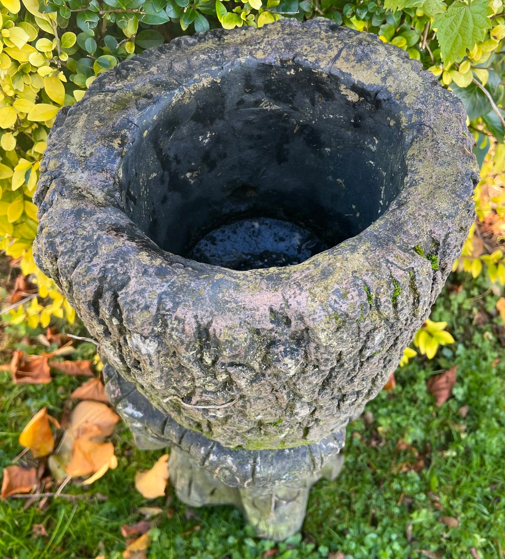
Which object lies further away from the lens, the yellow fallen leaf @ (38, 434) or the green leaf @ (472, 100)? yellow fallen leaf
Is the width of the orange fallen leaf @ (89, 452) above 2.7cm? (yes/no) Yes.
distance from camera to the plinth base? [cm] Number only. 87.4
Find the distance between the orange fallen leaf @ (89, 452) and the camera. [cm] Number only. 95.8
